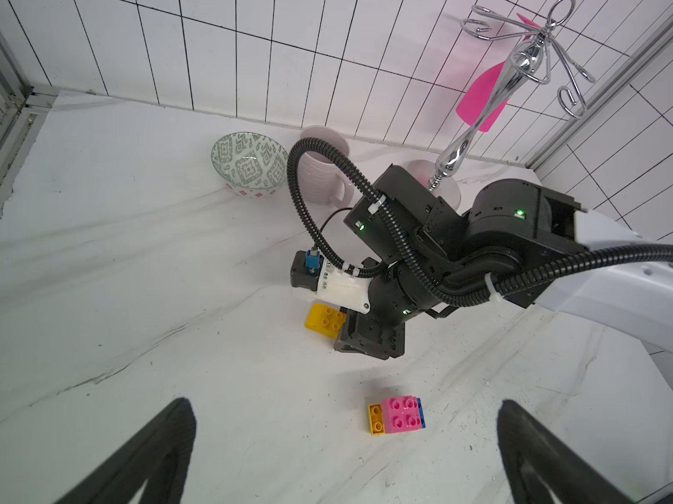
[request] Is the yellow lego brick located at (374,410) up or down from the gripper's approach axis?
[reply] Down.
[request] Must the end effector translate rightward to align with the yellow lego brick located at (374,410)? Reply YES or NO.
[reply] YES.
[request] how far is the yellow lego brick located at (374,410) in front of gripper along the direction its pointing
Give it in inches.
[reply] About 6.7 inches.
